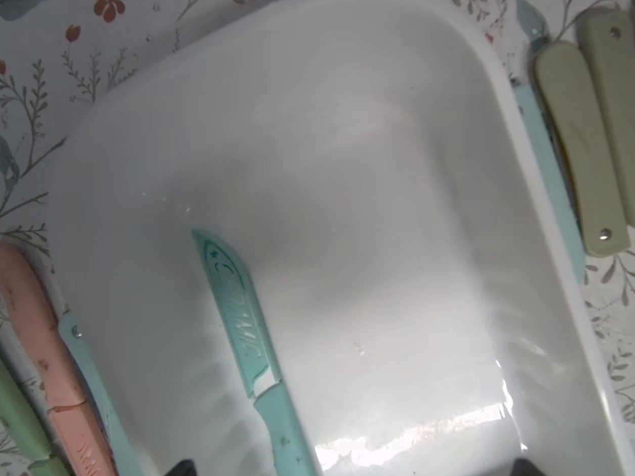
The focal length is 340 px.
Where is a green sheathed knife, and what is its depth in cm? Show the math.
Location: (232, 287)
Edges: (248, 395), (284, 383)
Apparent span = √((284 - 248)² + (395 - 383)²) = 38 px
Physical span ≈ 2.0 cm
Depth = focal length × physical span / apparent span = 340 × 2.0 / 38 = 17.9 cm
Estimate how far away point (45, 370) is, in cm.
17.7
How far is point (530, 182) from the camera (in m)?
0.11
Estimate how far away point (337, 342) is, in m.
0.18
